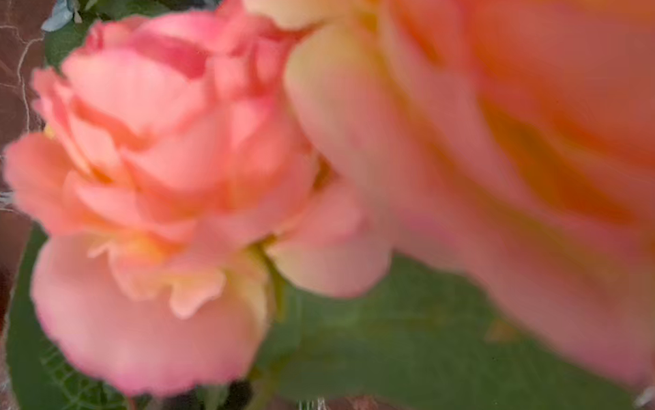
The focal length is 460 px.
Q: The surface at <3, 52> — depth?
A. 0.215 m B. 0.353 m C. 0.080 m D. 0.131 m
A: A.
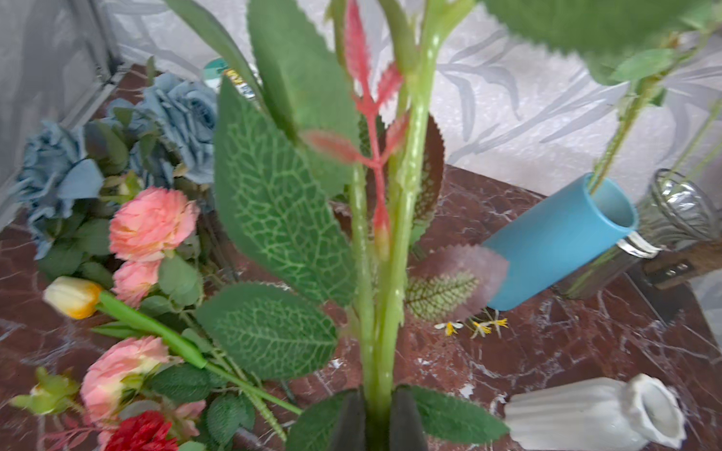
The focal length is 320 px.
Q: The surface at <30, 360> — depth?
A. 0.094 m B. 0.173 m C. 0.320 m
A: C.
